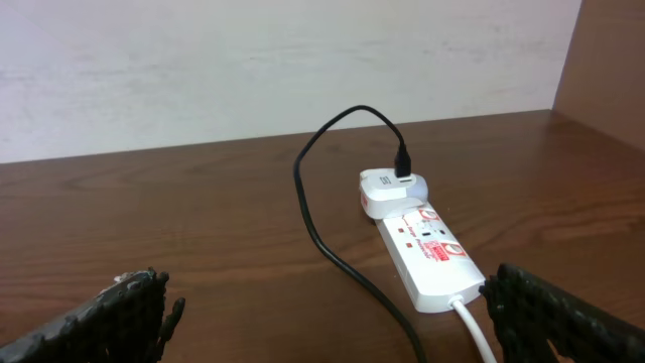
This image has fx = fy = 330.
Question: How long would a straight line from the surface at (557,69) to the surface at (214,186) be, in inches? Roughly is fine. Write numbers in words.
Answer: Twenty-seven inches.

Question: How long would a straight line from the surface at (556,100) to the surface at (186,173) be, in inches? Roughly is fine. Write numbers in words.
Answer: Twenty-eight inches.

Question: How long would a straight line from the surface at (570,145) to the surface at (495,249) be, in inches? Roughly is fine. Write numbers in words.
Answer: Thirteen inches.

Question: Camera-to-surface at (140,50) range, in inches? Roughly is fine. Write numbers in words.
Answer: Twenty-one inches.

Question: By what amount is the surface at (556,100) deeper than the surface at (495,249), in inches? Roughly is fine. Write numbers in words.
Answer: Twelve inches.

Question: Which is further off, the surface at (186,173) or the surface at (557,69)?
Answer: The surface at (557,69).

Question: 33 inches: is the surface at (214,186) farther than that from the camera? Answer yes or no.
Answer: No.

